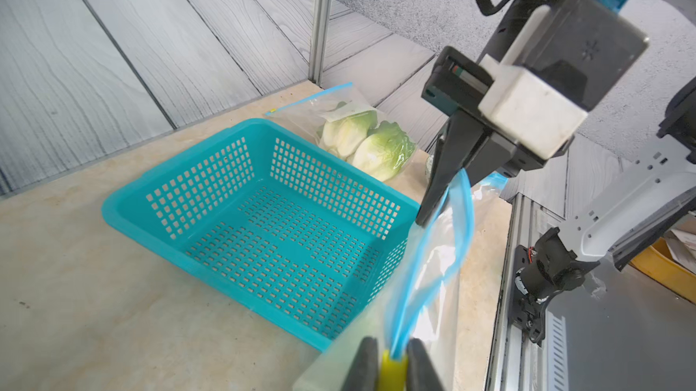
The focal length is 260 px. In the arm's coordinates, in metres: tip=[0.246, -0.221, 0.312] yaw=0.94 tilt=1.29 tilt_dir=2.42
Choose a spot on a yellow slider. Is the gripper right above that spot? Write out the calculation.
Yellow slider: at (391, 370)
Going straight down, the gripper lands at: (385, 346)
Error right in the picture ≈ -0.001 m
Error up in the picture ≈ -0.009 m
Picture right, in the arm's axes = (cos(yaw), sin(yaw)) = (cos(0.94), sin(0.94)) = (0.590, 0.808)
Picture up, in the arm's axes = (-sin(yaw), cos(yaw)) = (-0.808, 0.590)
Move = error right * picture right + error up * picture up = -0.001 * (0.590, 0.808) + (-0.009) * (-0.808, 0.590) = (0.007, -0.006) m
New position = tip + move = (0.246, -0.221) + (0.007, -0.006) = (0.253, -0.227) m
Distance to move = sqrt(0.007^2 + (-0.006)^2) = 0.009 m
Lined up (within 0.02 m)? 0.009 < 0.02, so yes
